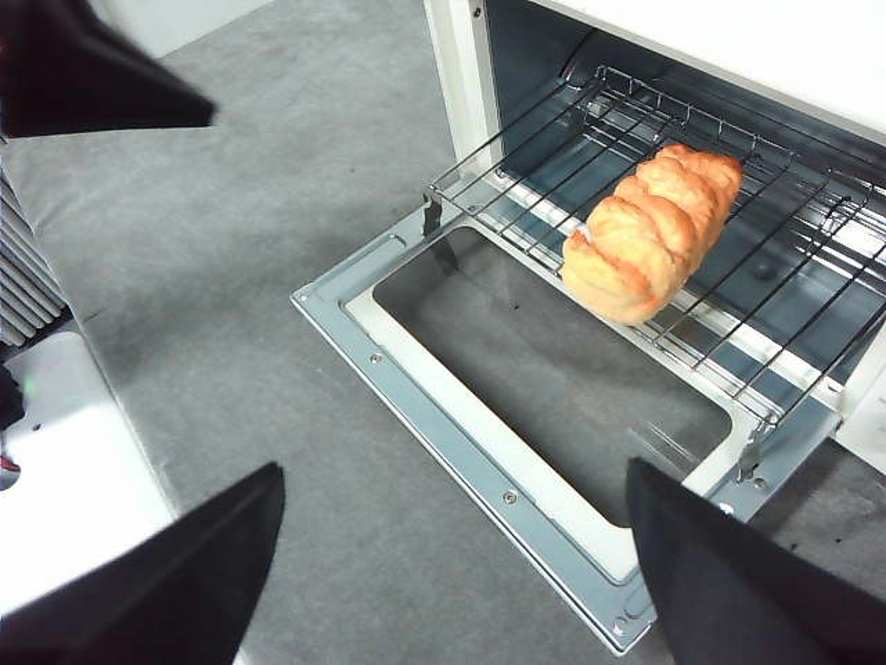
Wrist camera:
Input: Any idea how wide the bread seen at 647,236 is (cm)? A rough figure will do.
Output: 6 centimetres, roughly.
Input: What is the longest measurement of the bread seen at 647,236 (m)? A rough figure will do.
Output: My estimate is 0.10 metres.
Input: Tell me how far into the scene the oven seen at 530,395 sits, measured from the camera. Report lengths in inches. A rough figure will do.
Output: It's 16 inches away.
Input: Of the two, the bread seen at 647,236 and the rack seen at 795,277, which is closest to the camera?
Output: It looks like the bread is nearer.
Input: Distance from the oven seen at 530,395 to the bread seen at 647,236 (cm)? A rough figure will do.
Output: Estimated: 14 centimetres.
